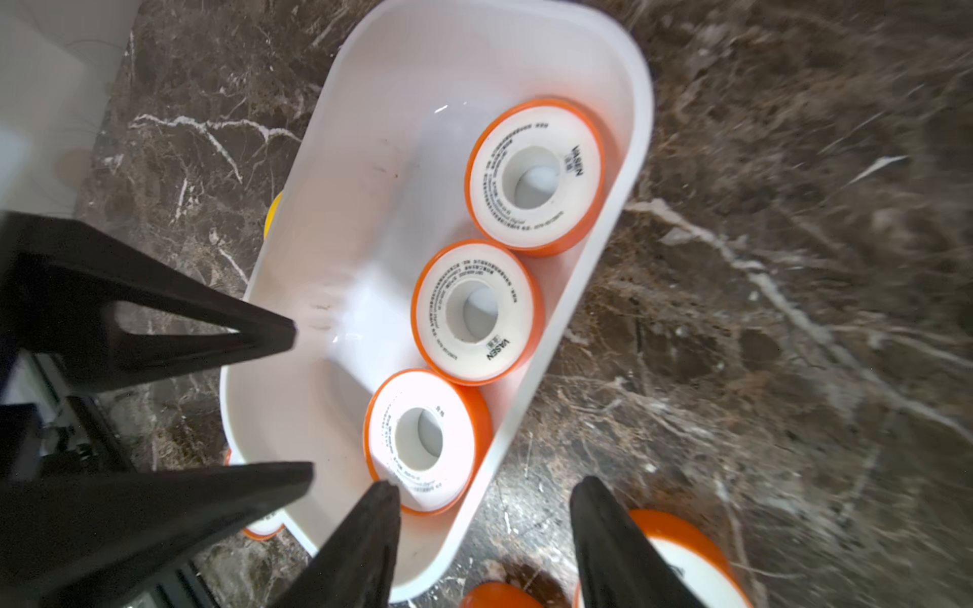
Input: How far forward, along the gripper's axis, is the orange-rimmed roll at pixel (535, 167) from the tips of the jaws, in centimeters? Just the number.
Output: 13.7
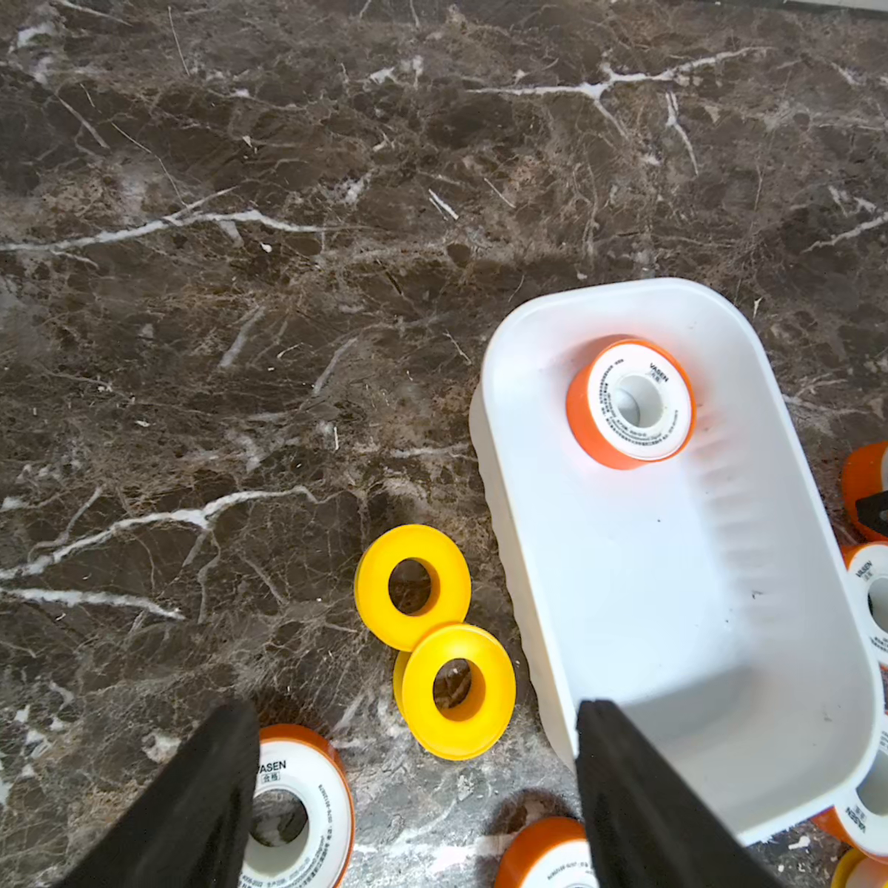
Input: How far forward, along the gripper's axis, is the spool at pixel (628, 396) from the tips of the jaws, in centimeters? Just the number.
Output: 21.7
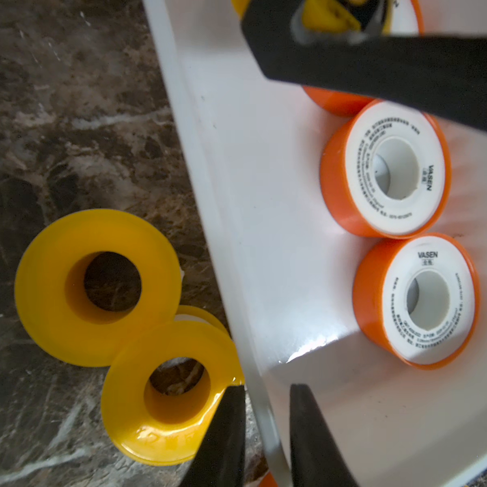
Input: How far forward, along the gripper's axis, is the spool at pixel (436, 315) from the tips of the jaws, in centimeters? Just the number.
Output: 6.3
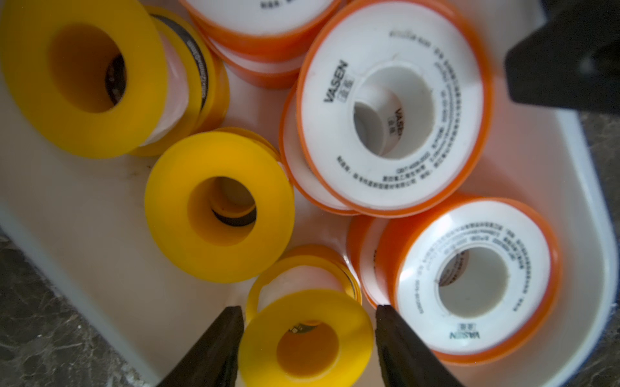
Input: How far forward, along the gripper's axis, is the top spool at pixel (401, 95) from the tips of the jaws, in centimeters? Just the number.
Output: 3.2
